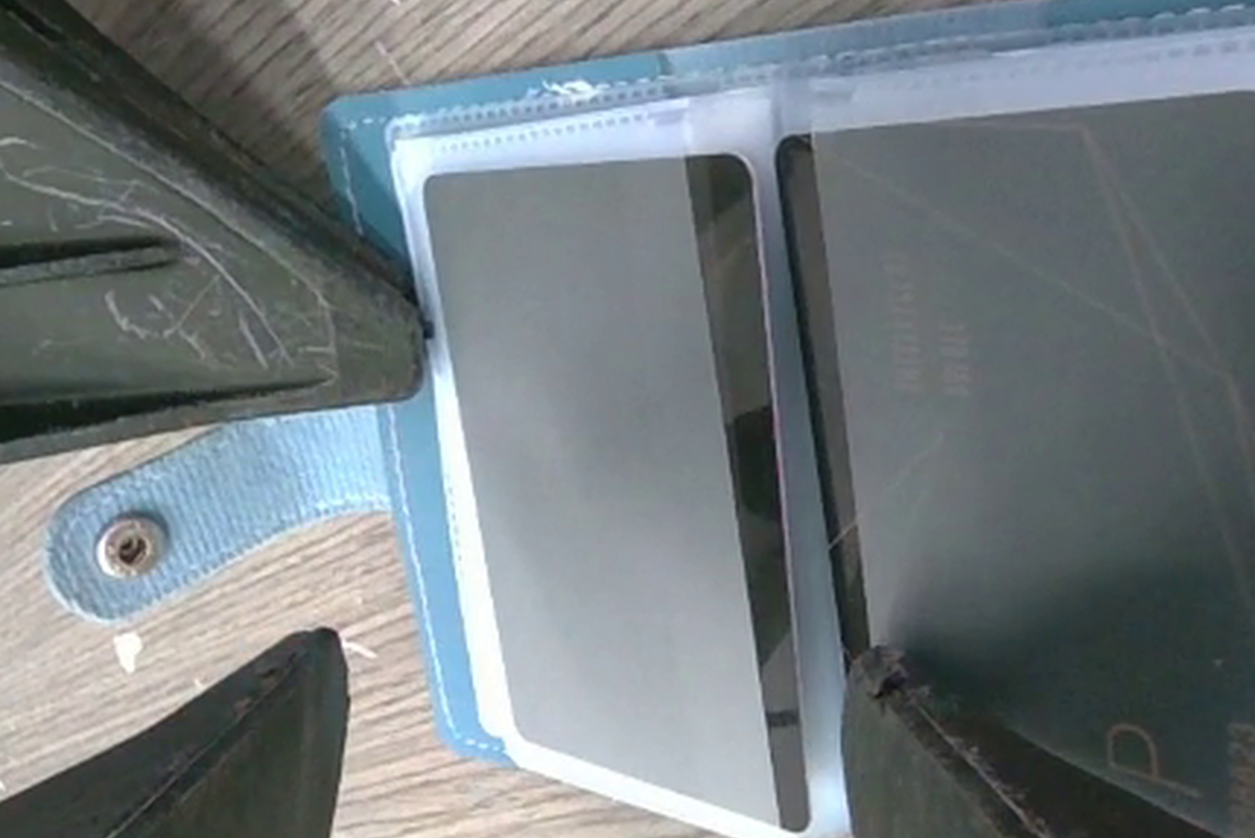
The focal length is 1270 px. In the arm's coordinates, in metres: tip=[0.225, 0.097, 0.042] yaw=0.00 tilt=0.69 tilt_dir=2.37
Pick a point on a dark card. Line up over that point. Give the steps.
Dark card: at (1037, 255)
Where the gripper would land: (662, 612)
Gap right in the picture ≈ 0.043 m
Gap up in the picture ≈ 0.053 m
Picture right, in the arm's axes = (cos(yaw), sin(yaw)) = (cos(0.00), sin(0.00)) = (1.000, 0.000)
Picture up, in the arm's axes = (-sin(yaw), cos(yaw)) = (0.000, 1.000)
Move = gap right × picture right + gap up × picture up = 0.043 × (1.000, 0.000) + 0.053 × (0.000, 1.000) = (0.043, 0.053) m
Target = tip + move = (0.225, 0.097) + (0.043, 0.053) = (0.268, 0.150) m
Length of the move = √(0.043² + 0.053²) = 0.068 m
Lined up to begin with (within 0.02 m)? 0.068 ≥ 0.02, so no
